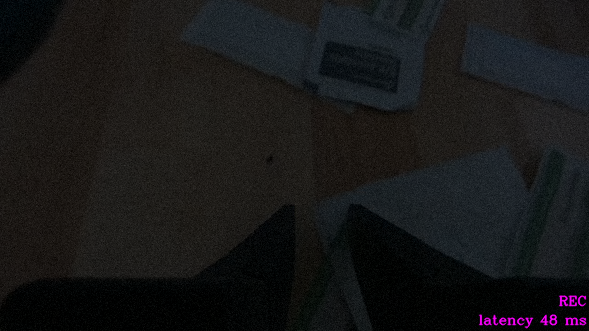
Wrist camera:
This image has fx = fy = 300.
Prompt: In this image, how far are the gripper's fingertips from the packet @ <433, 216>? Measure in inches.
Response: ~1.8 inches

